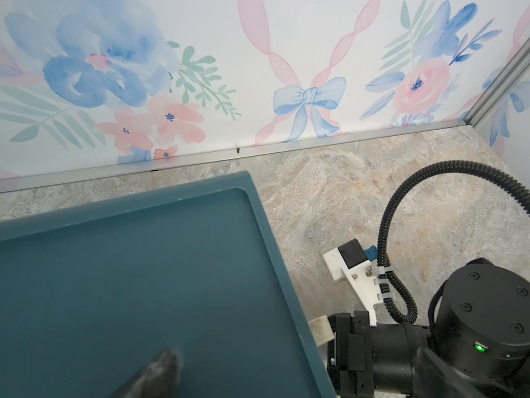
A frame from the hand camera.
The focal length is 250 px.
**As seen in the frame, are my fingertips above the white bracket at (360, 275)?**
No

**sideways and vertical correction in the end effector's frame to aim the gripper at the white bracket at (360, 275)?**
Right by 68 mm, down by 84 mm

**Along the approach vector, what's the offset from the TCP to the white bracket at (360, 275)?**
151 mm

